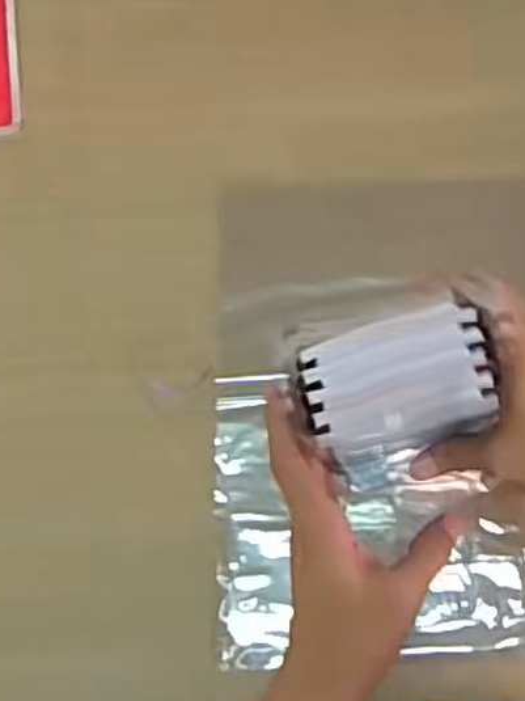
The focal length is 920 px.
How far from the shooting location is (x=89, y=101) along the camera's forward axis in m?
0.68

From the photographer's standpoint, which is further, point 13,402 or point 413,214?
point 13,402

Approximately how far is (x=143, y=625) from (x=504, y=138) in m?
0.47

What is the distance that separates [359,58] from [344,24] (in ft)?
0.09

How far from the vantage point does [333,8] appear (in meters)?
0.68

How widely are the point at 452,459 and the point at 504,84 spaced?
308mm

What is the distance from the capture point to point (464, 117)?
2.136 feet

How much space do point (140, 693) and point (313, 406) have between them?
0.42 metres

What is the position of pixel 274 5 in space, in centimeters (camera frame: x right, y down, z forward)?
(1.0, -25.1, 68.9)

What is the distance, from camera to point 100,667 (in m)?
0.75

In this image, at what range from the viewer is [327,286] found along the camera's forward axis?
642 millimetres

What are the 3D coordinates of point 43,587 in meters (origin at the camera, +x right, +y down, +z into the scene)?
(-0.171, 0.188, 0.738)

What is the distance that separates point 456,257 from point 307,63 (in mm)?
177

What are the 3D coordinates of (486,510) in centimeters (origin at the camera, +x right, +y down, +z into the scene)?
(14.7, 10.5, 59.3)

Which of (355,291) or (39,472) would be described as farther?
(39,472)

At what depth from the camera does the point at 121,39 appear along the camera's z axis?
0.69m

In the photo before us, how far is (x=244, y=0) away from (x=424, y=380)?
0.38m

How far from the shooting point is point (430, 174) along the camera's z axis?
2.138 ft

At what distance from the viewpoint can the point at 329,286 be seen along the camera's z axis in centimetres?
64.2

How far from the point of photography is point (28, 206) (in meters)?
0.69
